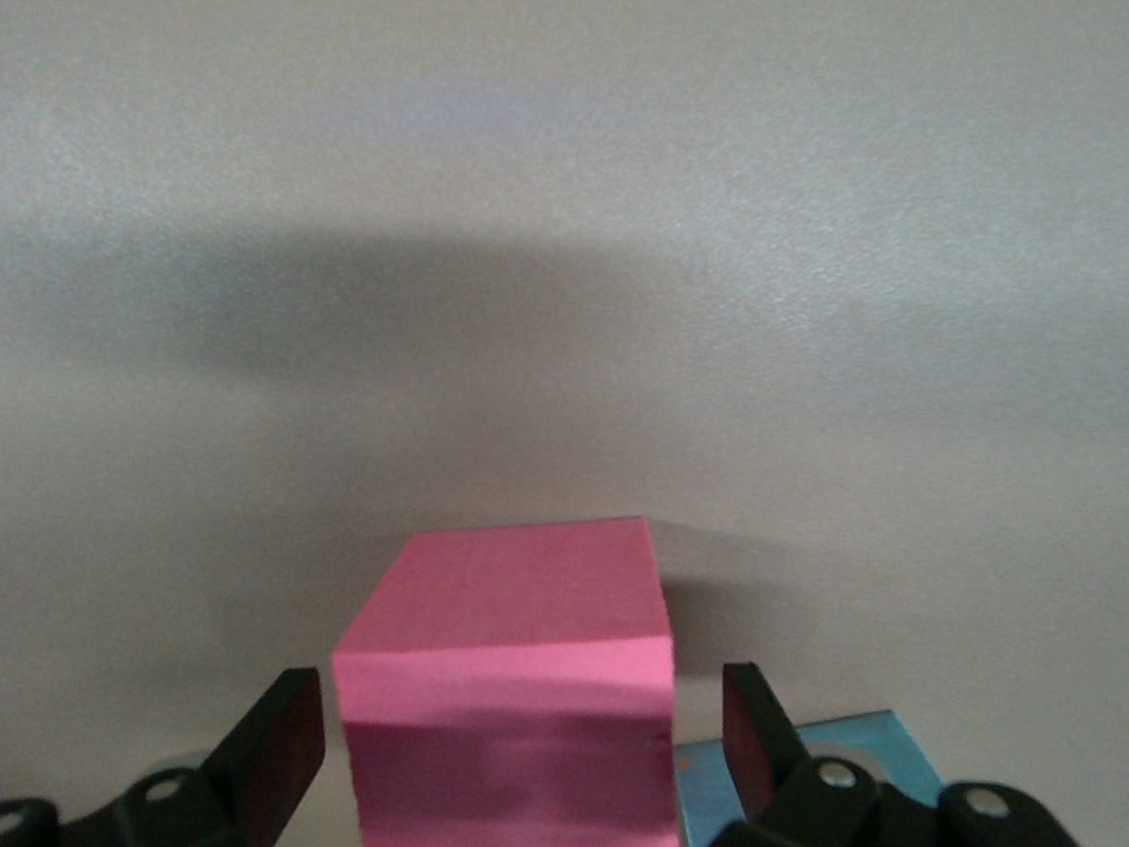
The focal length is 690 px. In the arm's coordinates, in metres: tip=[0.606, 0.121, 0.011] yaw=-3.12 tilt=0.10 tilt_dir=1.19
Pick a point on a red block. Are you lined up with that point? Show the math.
Red block: at (503, 653)
Going straight down, the gripper lands at: (523, 674)
Error right in the image ≈ 0.001 m
Error up in the image ≈ 0.029 m
Image right, in the arm's axes = (cos(yaw), sin(yaw)) = (cos(-3.12), sin(-3.12)) = (-1.000, -0.022)
Image up, in the arm's axes = (-sin(yaw), cos(yaw)) = (0.022, -1.000)
Move = error right × image right + error up × image up = 0.001 × (-1.000, -0.022) + 0.029 × (0.022, -1.000) = (0.000, -0.029) m
Target = tip + move = (0.606, 0.121) + (0.000, -0.029) = (0.606, 0.092) m
Distance to move = √(0.000² + (-0.029)²) = 0.029 m
Lined up (within 0.02 m)? 0.029 ≥ 0.02, so no
